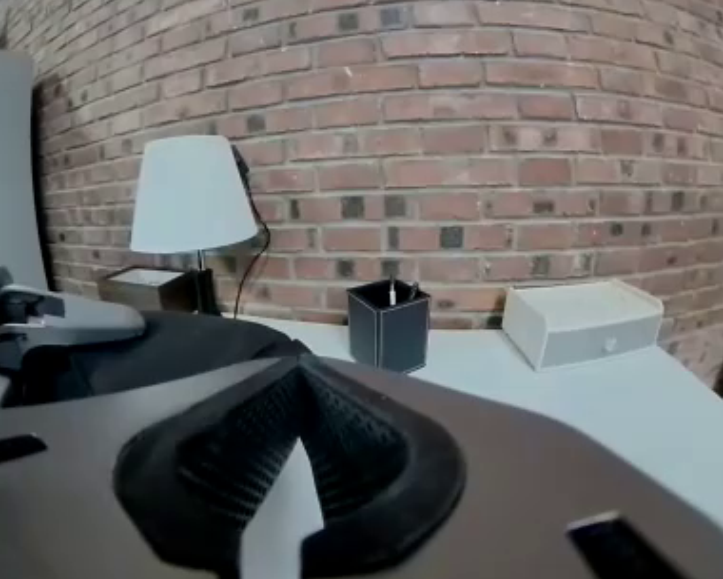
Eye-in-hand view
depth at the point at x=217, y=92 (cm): 44.1
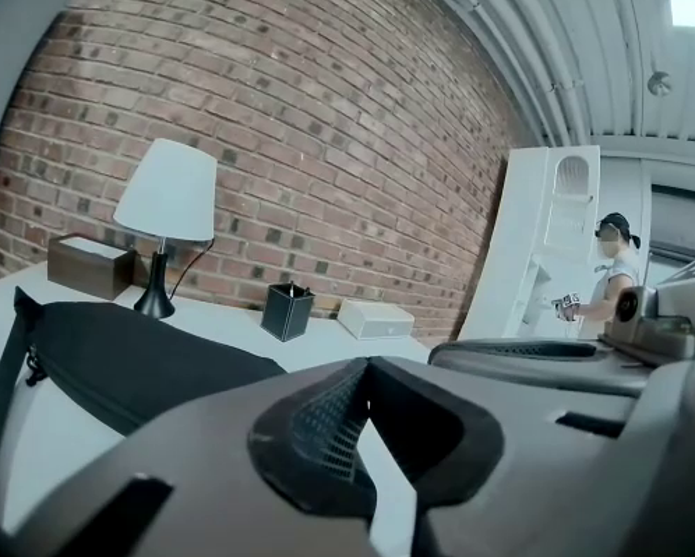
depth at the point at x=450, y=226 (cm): 95.4
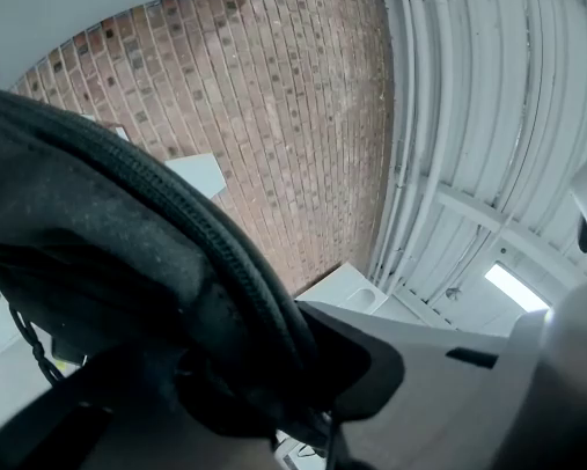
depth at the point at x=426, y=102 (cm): 88.8
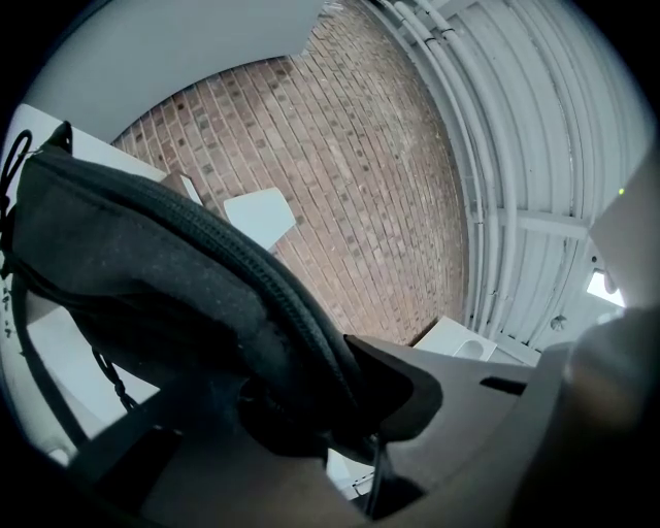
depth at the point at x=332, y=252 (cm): 75.2
